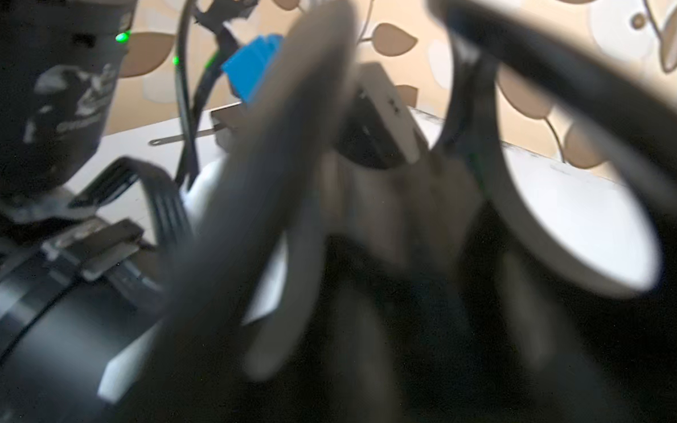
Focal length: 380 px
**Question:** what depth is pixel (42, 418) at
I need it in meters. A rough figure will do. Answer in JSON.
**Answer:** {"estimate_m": 0.11}

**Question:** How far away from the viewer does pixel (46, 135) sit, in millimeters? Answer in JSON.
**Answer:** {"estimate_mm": 120}

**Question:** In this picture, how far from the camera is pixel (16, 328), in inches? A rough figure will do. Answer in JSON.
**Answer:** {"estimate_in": 5}

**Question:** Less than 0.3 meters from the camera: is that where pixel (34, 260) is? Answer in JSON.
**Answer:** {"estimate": true}

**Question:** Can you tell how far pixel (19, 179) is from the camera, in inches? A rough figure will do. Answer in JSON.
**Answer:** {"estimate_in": 5}

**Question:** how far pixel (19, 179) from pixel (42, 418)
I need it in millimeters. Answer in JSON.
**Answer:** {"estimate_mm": 59}

